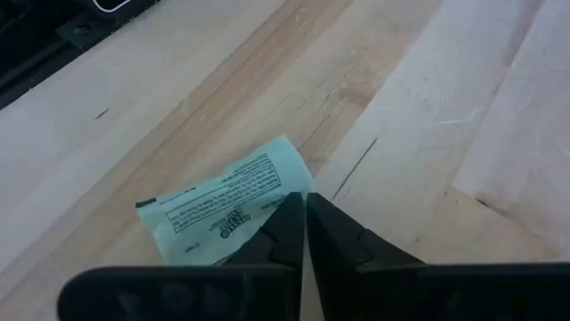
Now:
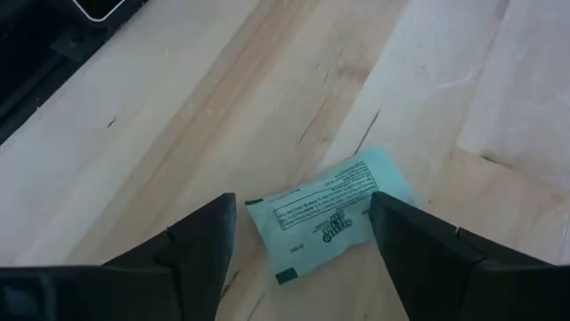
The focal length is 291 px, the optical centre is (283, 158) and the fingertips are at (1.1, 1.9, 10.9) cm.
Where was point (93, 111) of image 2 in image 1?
[86, 99]
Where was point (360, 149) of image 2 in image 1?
[352, 175]
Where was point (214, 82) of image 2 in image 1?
[213, 88]
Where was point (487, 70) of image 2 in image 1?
[490, 114]
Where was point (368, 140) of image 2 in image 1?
[361, 167]
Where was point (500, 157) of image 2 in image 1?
[496, 203]
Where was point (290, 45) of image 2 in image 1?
[296, 60]
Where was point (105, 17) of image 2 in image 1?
[115, 8]
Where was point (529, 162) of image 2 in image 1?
[526, 213]
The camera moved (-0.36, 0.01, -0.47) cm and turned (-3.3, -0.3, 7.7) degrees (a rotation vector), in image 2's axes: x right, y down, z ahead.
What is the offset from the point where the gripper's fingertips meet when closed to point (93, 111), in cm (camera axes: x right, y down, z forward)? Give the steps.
In image 1: (86, 99)
Lens distortion: small, but the parallax is too slight for a reliable depth
Depth by eye ≈ 14.2 cm
Right of the camera = (x - centre x) * depth / focal length = (93 - 283) * 14.2 / 291 = -9.3 cm
Down from the camera = (y - centre y) * depth / focal length = (111 - 158) * 14.2 / 291 = -2.3 cm
From the fingertips = (right, down, depth) - fingertips = (-9.3, -2.3, 14.2) - (1.1, 1.9, 10.9) = (-10.4, -4.2, 3.3) cm
Between the fingers? no
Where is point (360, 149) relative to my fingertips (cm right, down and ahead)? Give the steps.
In image 1: (352, 175)
Lens distortion: small
Corrected for the turn = (352, 175) rotated by (3.3, 0.3, -7.7) degrees = (354, 149)
Disparity in x = 354 - 360 = -6 px, too small to triangulate
Depth by eye ≈ 12.2 cm
Right of the camera = (x - centre x) * depth / focal length = (360 - 283) * 12.2 / 291 = 3.2 cm
Down from the camera = (y - centre y) * depth / focal length = (149 - 158) * 12.2 / 291 = -0.4 cm
From the fingertips = (right, down, depth) - fingertips = (3.2, -0.4, 12.2) - (1.1, 1.9, 10.9) = (2.1, -2.3, 1.3) cm
Between the fingers? no
